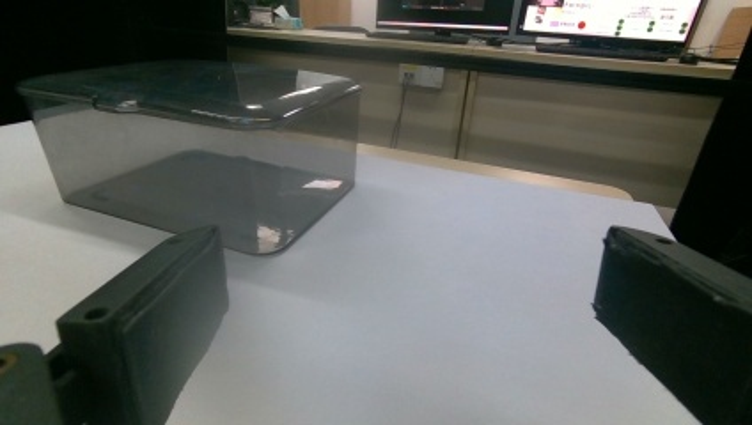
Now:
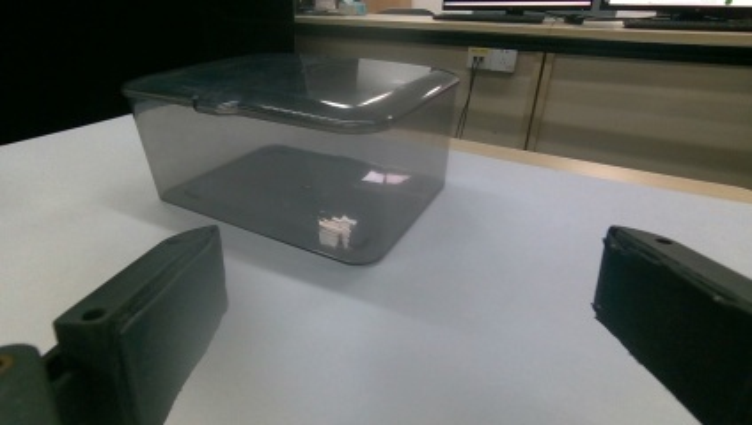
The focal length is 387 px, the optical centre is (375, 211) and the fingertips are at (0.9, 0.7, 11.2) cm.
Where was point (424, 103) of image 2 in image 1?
[324, 106]
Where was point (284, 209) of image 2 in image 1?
[192, 207]
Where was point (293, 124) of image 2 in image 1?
[190, 122]
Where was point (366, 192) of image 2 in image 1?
[268, 187]
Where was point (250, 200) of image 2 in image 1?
[159, 199]
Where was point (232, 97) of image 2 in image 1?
[133, 96]
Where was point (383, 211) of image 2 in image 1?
[287, 205]
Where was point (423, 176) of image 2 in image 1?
[330, 175]
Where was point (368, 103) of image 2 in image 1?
[266, 103]
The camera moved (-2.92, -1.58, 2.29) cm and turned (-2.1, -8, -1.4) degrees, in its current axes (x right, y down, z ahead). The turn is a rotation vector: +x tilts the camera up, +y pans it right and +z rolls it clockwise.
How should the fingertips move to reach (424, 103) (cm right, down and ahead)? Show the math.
Match in image 1: (324, 106)
Lens distortion: small
With the camera's turn undone = (324, 106) rotated by (2.1, 8, 1.4) degrees = (381, 91)
Shift in x = 381 − 424 = -43 px
Pixels from centre = 381 − 375 = 6 px
Depth = (focal length × move right − pixels from centre × move ahead) ÷ shift = (387 × (-2.92) − 6 × 2.29) ÷ (-43) = (-1130.04 − 13.74) ÷ (-43) = -1143.78 ÷ (-43) = 26.6 cm
Right of the camera = (x − centre x) × depth ÷ focal length = (424 − 375) × 26.6 ÷ 387 = 3.4 cm
Down from the camera = (y − centre y) × depth ÷ focal length = (103 − 211) × 26.6 ÷ 387 = -7.4 cm
From the fingertips = (right, down, depth) − fingertips = (3.4, -7.4, 26.6) − (0.9, 0.7, 11.2) = (2.5, -8.1, 15.4) cm
Between the fingers? no
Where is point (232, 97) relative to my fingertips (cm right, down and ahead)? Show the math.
Match in image 1: (133, 96)
Lens distortion: small
With the camera's turn undone = (133, 96) rotated by (2.1, 8, 1.4) degrees = (203, 84)
Shift in x = 203 − 232 = -29 px
Pixels from centre = 203 − 375 = -172 px
Depth = (focal length × move right − pixels from centre × move ahead) ÷ shift = (387 × (-2.92) − (-172) × 2.29) ÷ (-29) = (-1130.04 − (-393.88)) ÷ (-29) = -736.16 ÷ (-29) = 25.4 cm
Right of the camera = (x − centre x) × depth ÷ focal length = (232 − 375) × 25.4 ÷ 387 = -9.4 cm
Down from the camera = (y − centre y) × depth ÷ focal length = (97 − 211) × 25.4 ÷ 387 = -7.5 cm
From the fingertips = (right, down, depth) − fingertips = (-9.4, -7.5, 25.4) − (0.9, 0.7, 11.2) = (-10.3, -8.2, 14.2) cm
Between the fingers? no
